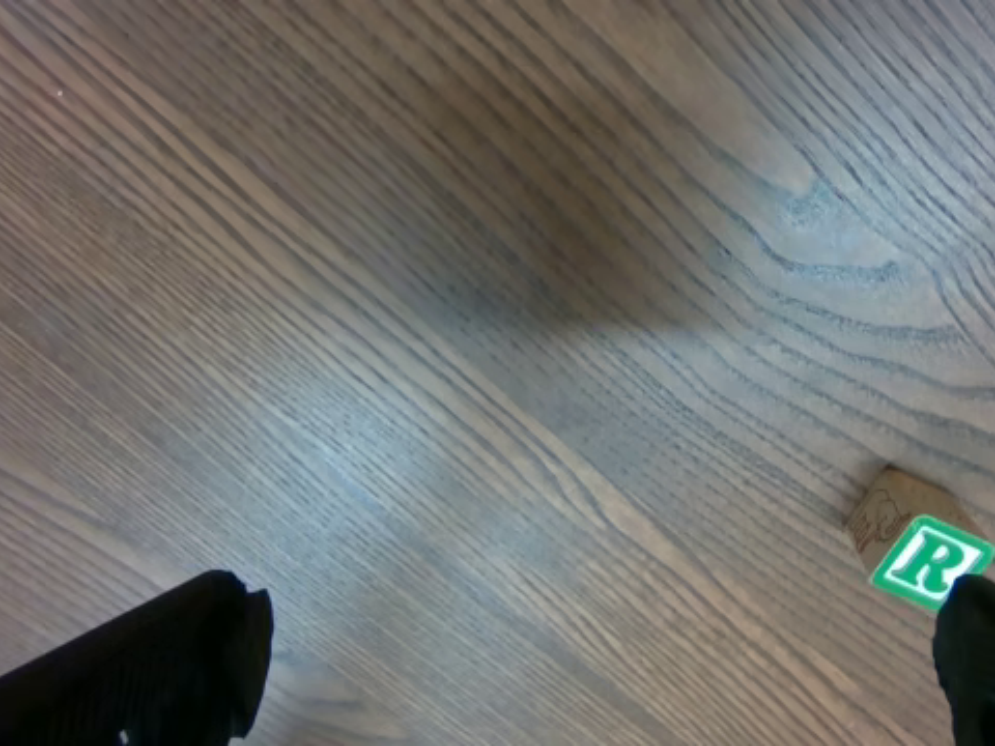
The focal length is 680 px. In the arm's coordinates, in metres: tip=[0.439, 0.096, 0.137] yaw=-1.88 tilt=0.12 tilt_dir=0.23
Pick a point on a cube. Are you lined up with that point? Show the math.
Cube: pixel (919, 541)
Where the gripper would land: (603, 328)
Offset right in the picture: about 0.104 m
Offset up in the picture: about -0.058 m
Picture right, in the arm's axes = (cos(yaw), sin(yaw)) = (cos(-1.88), sin(-1.88)) = (-0.304, -0.953)
Picture up, in the arm's axes = (-sin(yaw), cos(yaw)) = (0.953, -0.304)
Move = offset right * picture right + offset up * picture up = 0.104 * (-0.304, -0.953) + (-0.058) * (0.953, -0.304) = (-0.087, -0.081) m
New position = tip + move = (0.439, 0.096) + (-0.087, -0.081) = (0.352, 0.015) m
Distance to move = sqrt((-0.087)^2 + (-0.081)^2) = 0.119 m
Lined up (within 0.02 m)? 0.119 >= 0.02, so no
